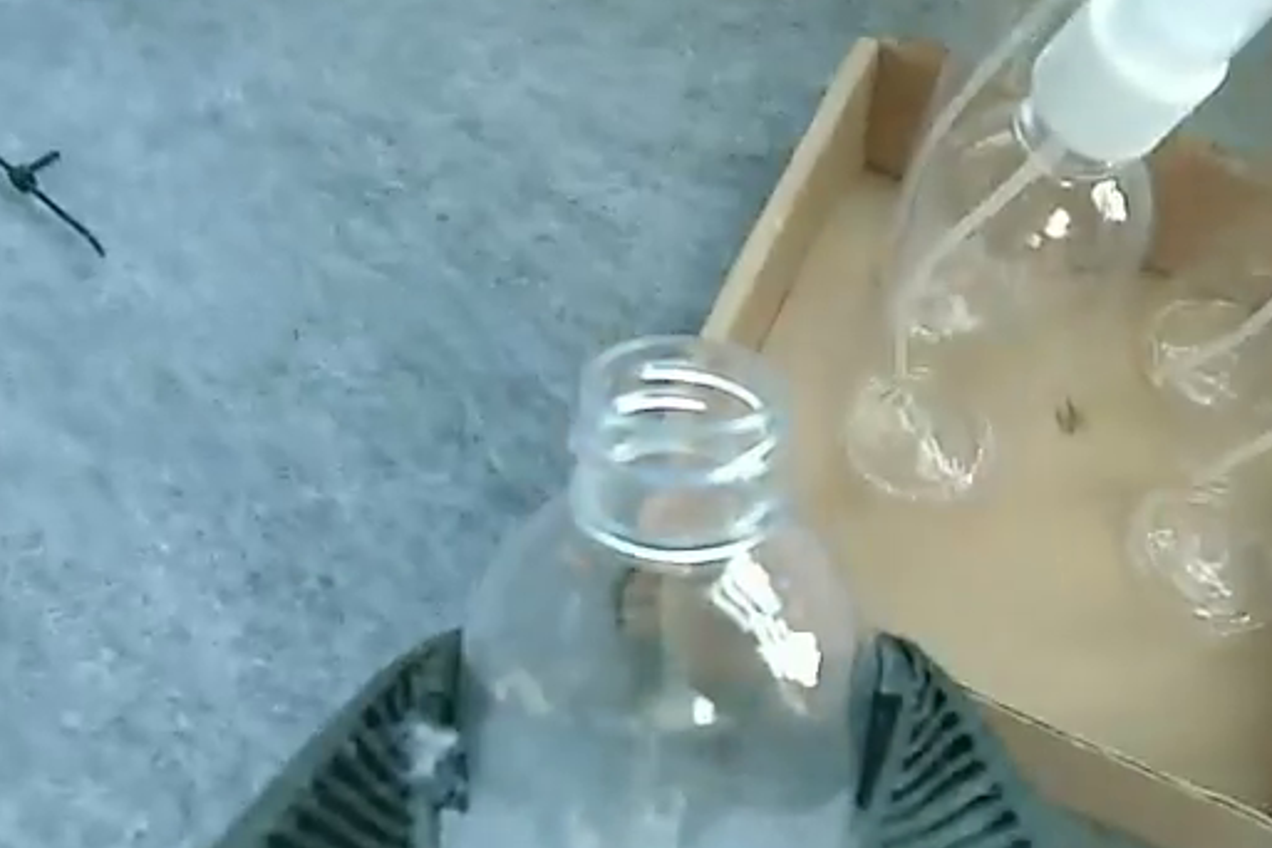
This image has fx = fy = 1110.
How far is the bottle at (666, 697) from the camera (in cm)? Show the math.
Actual span ~ 3.9 cm
Edges: (467, 684), (848, 710)
Span in the image = sqrt((848 - 467)**2 + (710 - 684)**2) = 382 px
Distance = focal length * actual span / span in the image = 1110 * 3.9 / 382 = 11.3 cm
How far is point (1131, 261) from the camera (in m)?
0.20
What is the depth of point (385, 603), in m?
0.24
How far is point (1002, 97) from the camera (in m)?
0.23
